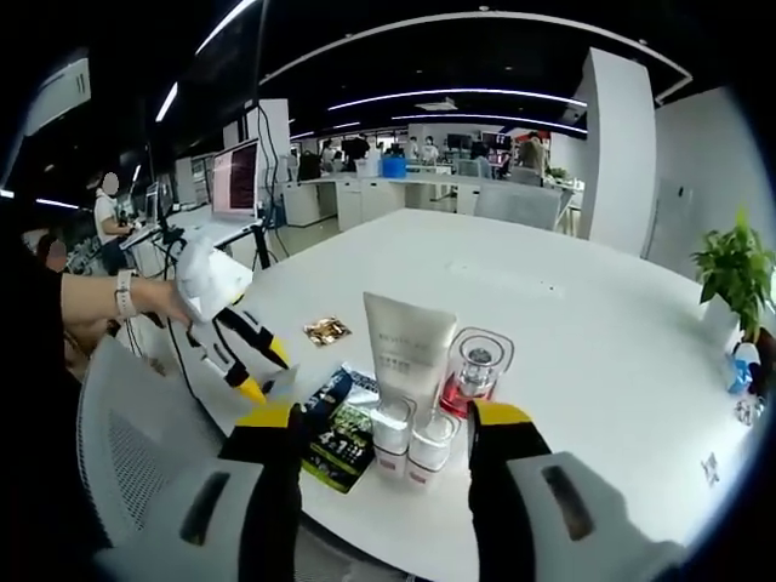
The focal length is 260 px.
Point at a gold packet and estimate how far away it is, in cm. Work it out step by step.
Position in the image: (327, 330)
Edge pixels: (309, 339), (342, 323)
Size in pixels = sqrt((342 - 309)**2 + (339 - 323)**2) = 37 px
Real size ~ 6.4 cm
Distance = focal length * real size / size in pixels = 260 * 6.4 / 37 = 45.0 cm
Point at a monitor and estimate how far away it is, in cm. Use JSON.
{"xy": [233, 164], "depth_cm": 61.4}
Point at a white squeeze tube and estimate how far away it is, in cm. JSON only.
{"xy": [410, 336], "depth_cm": 15.2}
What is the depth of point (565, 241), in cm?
80.1
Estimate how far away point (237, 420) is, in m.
0.258
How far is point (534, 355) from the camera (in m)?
0.337
